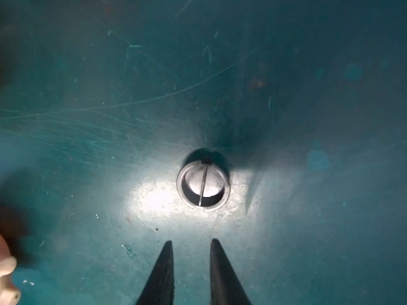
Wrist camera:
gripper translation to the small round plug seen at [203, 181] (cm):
1.0 right, 1.4 up and 3.9 forward
